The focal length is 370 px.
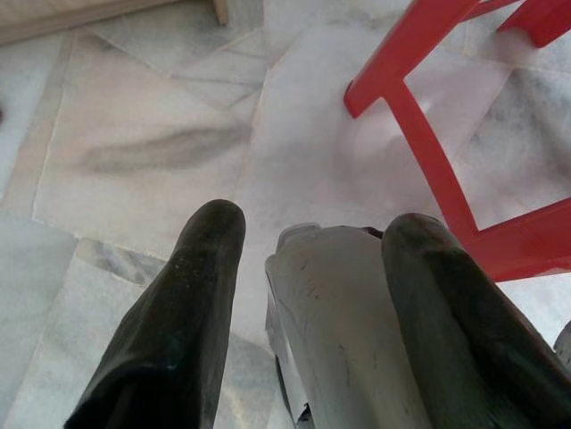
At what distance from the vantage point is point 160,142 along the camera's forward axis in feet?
1.789

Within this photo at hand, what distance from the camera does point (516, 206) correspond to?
0.555 metres

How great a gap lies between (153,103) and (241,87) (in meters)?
0.135

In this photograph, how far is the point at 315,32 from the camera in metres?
0.580

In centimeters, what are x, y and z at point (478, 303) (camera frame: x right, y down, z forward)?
(3.3, 1.5, 6.3)

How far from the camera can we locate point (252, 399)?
19.46 inches

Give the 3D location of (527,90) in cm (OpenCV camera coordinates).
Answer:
(38.8, -20.5, 58.6)

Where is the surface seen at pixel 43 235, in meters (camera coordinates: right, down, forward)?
(-0.350, 0.026, 0.518)

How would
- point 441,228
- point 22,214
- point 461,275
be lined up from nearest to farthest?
1. point 461,275
2. point 441,228
3. point 22,214

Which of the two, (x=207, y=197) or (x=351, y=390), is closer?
(x=351, y=390)

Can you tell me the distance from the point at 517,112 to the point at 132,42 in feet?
2.031

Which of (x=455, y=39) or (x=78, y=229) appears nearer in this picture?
(x=78, y=229)

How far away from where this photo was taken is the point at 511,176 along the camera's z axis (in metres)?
0.562

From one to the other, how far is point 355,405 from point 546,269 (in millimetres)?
326

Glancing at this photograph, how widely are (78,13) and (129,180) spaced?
0.231m

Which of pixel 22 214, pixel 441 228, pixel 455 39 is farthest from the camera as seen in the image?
pixel 455 39

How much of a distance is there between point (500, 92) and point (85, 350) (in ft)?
2.411

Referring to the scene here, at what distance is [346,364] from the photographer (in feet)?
0.301

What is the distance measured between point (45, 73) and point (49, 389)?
0.457 meters

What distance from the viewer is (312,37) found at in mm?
579

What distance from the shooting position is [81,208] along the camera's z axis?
0.526 meters

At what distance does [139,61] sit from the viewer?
1.842ft

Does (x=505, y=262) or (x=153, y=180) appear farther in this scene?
(x=153, y=180)
